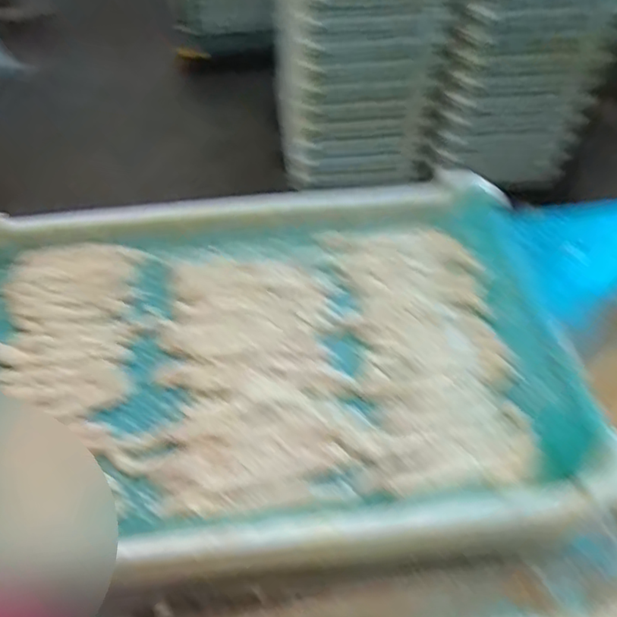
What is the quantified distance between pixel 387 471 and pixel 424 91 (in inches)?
63.92

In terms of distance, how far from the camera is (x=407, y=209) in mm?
676

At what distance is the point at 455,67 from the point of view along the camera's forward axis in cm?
184.0

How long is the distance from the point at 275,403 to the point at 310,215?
254mm

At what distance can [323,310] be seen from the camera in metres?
0.644

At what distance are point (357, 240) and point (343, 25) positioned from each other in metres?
1.274

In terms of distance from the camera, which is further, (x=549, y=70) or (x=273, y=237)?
(x=549, y=70)

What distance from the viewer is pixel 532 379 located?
59.0 cm

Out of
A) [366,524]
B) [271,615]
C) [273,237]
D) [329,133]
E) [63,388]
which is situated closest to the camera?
[366,524]

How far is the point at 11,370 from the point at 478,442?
0.439 m

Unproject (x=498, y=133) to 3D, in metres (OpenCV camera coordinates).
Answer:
(0.586, -0.536, 1.983)

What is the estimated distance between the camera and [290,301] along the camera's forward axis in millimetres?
649

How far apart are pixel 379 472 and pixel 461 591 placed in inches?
4.99

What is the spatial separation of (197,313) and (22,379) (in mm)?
179

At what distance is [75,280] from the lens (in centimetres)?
64.4

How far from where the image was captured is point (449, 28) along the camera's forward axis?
5.796 ft

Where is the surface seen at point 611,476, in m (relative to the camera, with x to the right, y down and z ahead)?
(0.234, 0.131, 0.475)

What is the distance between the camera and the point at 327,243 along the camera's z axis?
0.697m

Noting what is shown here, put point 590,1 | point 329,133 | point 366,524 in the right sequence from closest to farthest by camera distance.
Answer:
point 366,524 → point 590,1 → point 329,133

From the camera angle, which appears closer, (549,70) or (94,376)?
(94,376)

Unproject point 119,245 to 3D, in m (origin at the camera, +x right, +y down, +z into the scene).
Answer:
(-0.212, -0.069, 0.677)

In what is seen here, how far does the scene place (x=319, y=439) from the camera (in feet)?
1.713

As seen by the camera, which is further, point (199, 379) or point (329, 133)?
point (329, 133)
